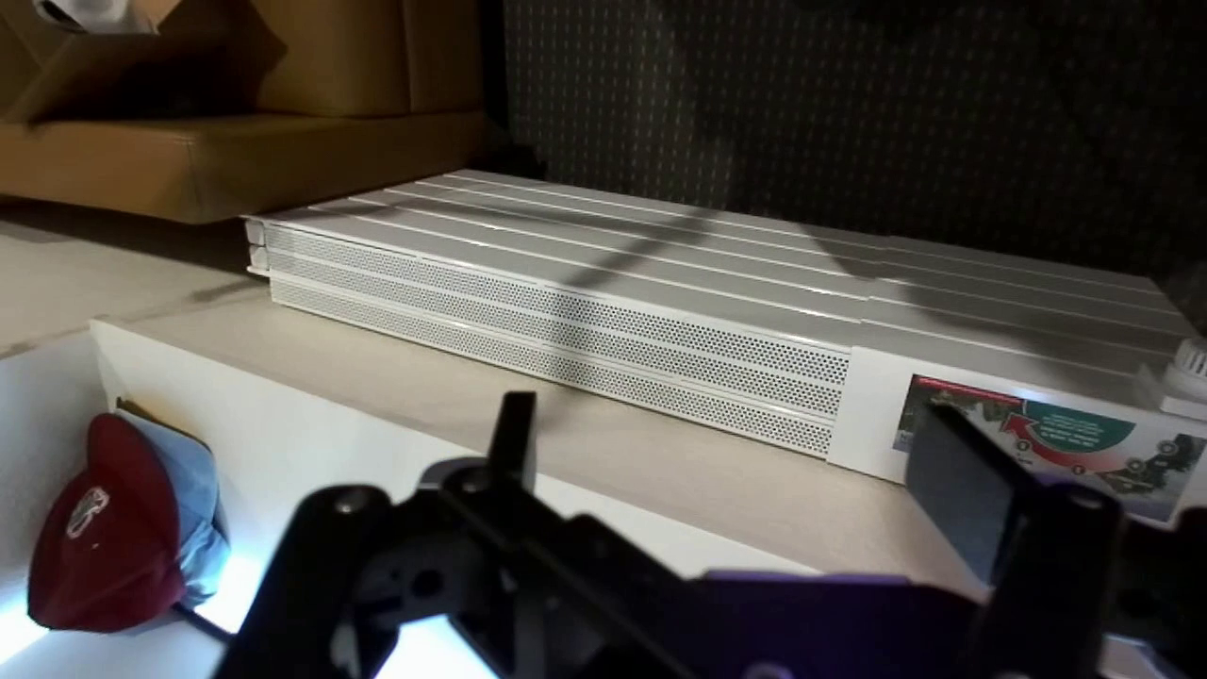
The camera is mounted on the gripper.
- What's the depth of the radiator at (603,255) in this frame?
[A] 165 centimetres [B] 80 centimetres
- [B] 80 centimetres
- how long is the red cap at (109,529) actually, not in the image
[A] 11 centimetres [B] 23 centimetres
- [B] 23 centimetres
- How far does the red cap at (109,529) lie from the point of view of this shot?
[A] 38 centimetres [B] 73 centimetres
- [B] 73 centimetres
